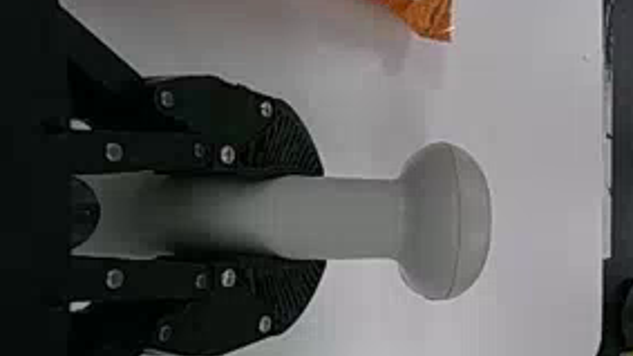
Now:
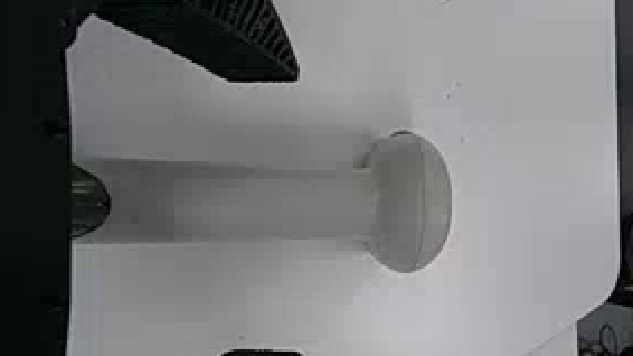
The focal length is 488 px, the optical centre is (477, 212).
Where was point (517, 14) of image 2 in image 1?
[512, 104]
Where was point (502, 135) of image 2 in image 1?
[492, 211]
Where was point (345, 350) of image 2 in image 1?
out of view
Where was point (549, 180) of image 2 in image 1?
[535, 252]
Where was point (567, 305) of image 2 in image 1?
out of view
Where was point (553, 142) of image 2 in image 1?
[541, 217]
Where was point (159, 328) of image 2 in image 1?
out of view
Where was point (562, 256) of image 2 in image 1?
[545, 324]
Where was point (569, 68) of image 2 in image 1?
[559, 151]
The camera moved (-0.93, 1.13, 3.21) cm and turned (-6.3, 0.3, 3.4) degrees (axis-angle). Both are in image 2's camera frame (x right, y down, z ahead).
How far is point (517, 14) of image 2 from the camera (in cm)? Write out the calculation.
In image 1: (512, 104)
Lens distortion: small
With the camera's turn undone = (512, 104) rotated by (6.3, -0.3, -3.4) degrees = (502, 44)
Parallax in y = 44 - 14 = 30 px
Pixels from centre = 44 - 212 = -168 px
Depth = (focal length * move down - pixels from centre * move ahead) / parallax = (488 * 1.13 - (-168) * 3.21) / 30 = (551.44 - (-539.28)) / 30 = 1090.72 / 30 = 36.4 cm
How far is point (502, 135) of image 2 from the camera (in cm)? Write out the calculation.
In image 1: (492, 211)
Lens distortion: small
With the camera's turn undone = (492, 211) rotated by (6.3, -0.3, -3.4) degrees = (488, 156)
Parallax in y = 156 - 135 = 21 px
Pixels from centre = 156 - 212 = -56 px
Depth = (focal length * move down - pixels from centre * move ahead) / parallax = (488 * 1.13 - (-56) * 3.21) / 21 = (551.44 - (-179.76)) / 21 = 731.2 / 21 = 34.8 cm
